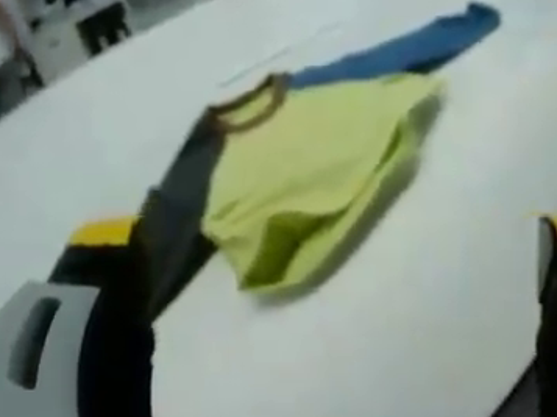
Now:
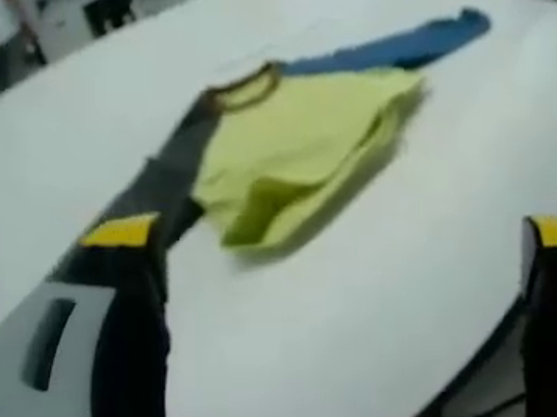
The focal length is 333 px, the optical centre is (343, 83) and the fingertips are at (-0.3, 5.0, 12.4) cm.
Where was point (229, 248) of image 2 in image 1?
[248, 289]
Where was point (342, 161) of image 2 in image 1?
[363, 184]
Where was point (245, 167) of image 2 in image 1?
[258, 198]
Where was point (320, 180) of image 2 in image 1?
[341, 207]
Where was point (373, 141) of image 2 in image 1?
[394, 157]
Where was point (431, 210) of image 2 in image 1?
[462, 229]
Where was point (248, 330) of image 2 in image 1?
[277, 375]
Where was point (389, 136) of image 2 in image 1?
[410, 150]
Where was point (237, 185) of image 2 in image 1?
[251, 218]
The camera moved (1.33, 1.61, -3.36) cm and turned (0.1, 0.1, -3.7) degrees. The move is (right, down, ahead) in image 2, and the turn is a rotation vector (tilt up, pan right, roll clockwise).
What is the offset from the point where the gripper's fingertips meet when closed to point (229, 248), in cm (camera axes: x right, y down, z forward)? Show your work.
In image 1: (248, 289)
Lens distortion: too large to triangulate
Depth by eye ~ 25.7 cm
Right of the camera ~ -10.1 cm
Down from the camera ~ 14.7 cm
From the fingertips = (right, down, depth) - fingertips = (-10.1, 14.7, 25.7) - (-0.3, 5.0, 12.4) = (-9.8, 9.7, 13.3) cm
Between the fingers? no
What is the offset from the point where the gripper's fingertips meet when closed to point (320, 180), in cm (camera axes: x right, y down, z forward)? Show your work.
In image 1: (341, 207)
Lens distortion: too large to triangulate
Depth by eye ~ 31.6 cm
Right of the camera ~ -2.2 cm
Down from the camera ~ 9.5 cm
From the fingertips = (right, down, depth) - fingertips = (-2.2, 9.5, 31.6) - (-0.3, 5.0, 12.4) = (-1.9, 4.5, 19.2) cm
Between the fingers? no
